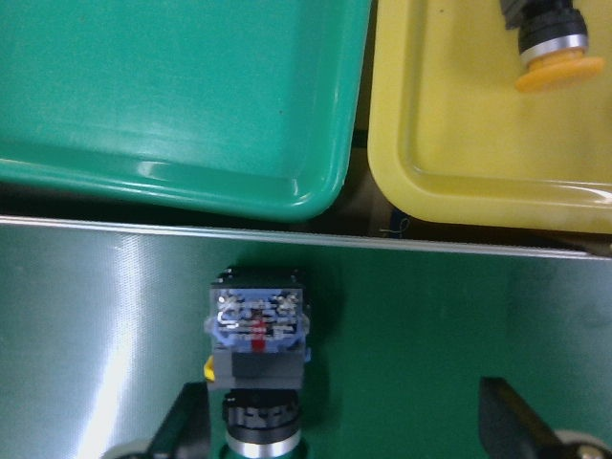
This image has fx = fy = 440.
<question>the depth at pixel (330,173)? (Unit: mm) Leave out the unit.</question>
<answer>217</answer>
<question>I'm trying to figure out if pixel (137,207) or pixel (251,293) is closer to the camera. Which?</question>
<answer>pixel (251,293)</answer>
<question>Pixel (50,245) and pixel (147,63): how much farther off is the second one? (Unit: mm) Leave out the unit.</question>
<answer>53</answer>
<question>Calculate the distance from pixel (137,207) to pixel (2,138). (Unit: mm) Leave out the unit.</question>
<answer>83</answer>
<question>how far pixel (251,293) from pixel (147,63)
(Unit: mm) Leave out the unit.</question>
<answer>152</answer>
